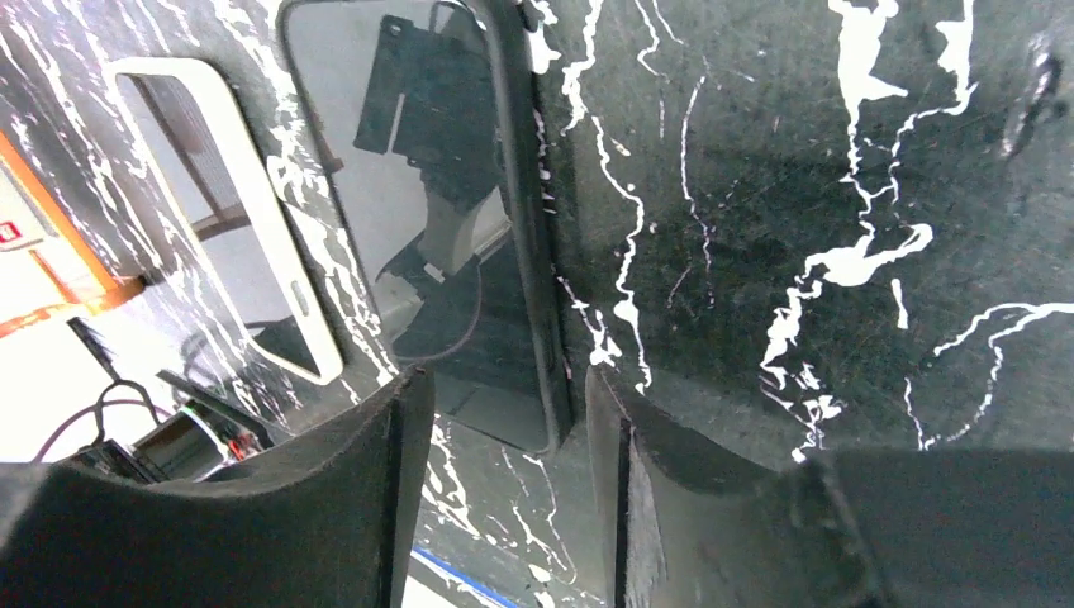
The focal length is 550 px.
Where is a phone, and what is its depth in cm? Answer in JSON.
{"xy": [180, 110], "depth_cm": 20.3}
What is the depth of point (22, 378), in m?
0.629
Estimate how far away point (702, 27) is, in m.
0.101
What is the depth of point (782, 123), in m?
0.102
